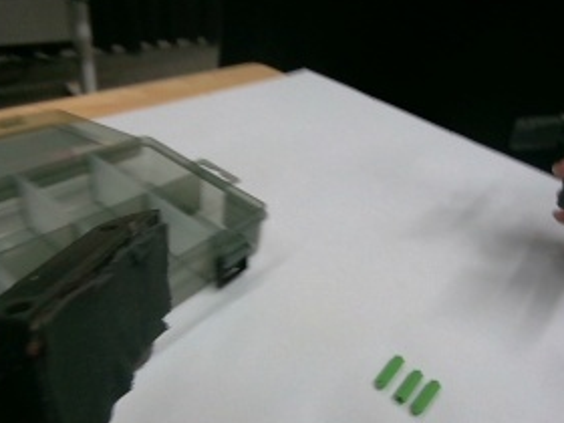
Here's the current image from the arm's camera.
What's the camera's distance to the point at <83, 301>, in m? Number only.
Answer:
0.066
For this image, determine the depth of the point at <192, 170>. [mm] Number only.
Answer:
340
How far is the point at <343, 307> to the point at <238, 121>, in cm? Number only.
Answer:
27.9
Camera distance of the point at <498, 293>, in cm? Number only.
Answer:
32.4
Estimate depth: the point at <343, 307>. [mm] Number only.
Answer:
294
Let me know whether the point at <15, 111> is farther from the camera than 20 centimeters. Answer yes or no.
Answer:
Yes.
